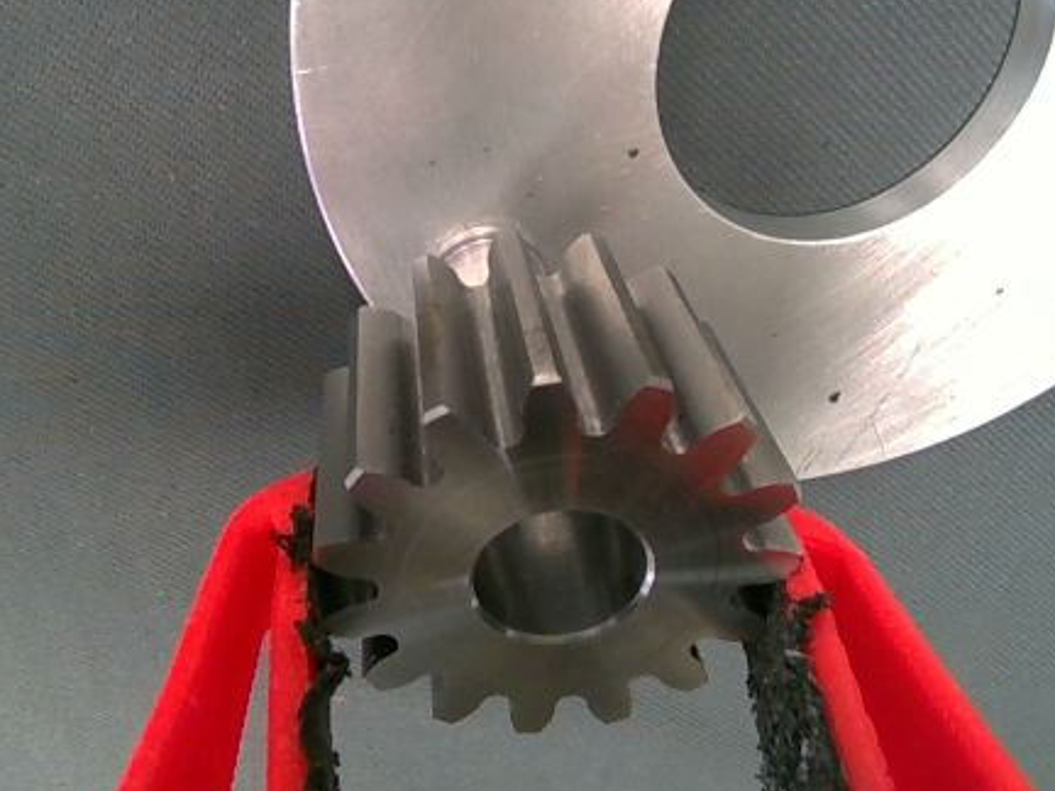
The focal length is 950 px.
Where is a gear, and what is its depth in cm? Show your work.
Pixel: (553, 504)
Endpoints: (318, 483), (792, 483)
Apparent size = 792 - 318 = 474 px
Actual size ≈ 3.9 cm
Distance from the camera = focal length · actual size / apparent size = 950 · 3.9 / 474 = 7.8 cm
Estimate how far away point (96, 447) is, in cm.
14.2
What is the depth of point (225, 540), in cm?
8.2
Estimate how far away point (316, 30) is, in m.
0.108
